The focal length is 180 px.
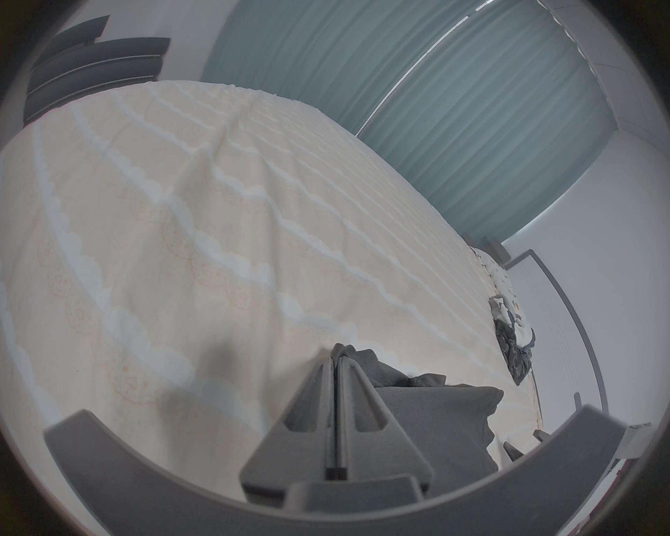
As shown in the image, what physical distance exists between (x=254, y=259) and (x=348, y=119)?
151.0cm

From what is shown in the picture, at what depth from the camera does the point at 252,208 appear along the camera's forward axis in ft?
0.496

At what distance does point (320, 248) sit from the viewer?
18.0 cm

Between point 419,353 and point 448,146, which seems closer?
point 419,353

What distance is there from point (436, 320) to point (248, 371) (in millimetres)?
257

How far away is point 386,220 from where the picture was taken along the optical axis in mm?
343

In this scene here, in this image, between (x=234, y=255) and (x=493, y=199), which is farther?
(x=493, y=199)

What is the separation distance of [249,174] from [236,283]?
5.22 inches

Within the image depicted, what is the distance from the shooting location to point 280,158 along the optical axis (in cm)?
23.7

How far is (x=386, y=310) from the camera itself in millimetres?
188

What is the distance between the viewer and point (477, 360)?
0.888ft

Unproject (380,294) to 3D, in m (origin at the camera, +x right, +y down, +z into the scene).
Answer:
(0.052, 0.030, 0.197)

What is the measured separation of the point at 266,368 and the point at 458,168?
67.53 inches

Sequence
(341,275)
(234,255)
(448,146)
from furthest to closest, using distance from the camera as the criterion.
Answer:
(448,146) → (341,275) → (234,255)

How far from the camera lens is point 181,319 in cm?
7.7

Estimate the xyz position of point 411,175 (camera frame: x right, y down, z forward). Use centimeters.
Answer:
(63.3, -75.4, 130.8)

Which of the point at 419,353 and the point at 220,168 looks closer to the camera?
the point at 220,168

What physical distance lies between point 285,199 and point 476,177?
5.567 feet

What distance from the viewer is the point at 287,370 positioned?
9.8cm

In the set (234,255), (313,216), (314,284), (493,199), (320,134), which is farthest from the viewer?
(493,199)

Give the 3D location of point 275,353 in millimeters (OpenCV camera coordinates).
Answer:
(-36, 52, 101)

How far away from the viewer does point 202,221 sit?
0.372 feet

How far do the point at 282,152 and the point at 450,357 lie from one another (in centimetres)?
40.4
